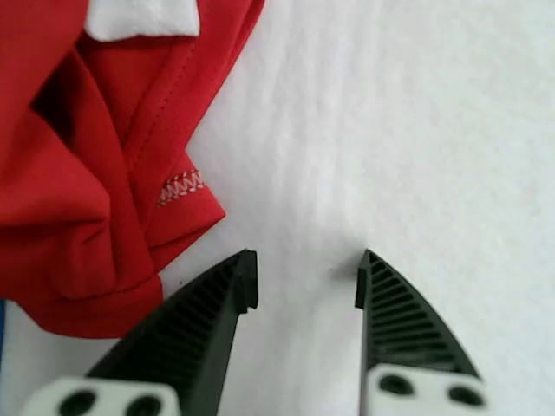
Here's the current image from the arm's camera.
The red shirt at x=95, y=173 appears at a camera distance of eleven centimetres.
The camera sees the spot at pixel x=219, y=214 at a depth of twelve centimetres.
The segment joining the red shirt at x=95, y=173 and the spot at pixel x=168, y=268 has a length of four centimetres.
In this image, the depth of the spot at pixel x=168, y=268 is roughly fourteen centimetres.
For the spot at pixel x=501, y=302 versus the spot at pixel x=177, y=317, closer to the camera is the spot at pixel x=177, y=317.
